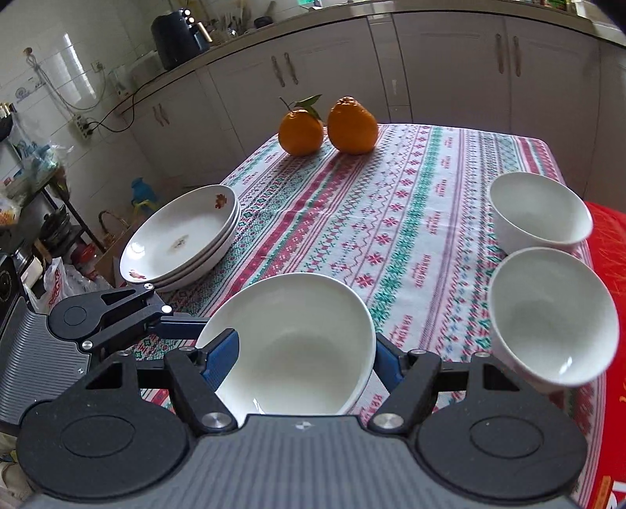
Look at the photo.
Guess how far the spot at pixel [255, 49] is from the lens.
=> 92.3cm.
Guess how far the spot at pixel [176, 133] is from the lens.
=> 144.7cm.
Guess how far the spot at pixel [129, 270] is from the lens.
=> 33.4cm.
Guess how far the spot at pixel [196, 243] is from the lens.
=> 38.1cm.
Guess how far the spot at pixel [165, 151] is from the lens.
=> 160.1cm.
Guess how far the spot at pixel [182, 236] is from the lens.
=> 40.6cm.
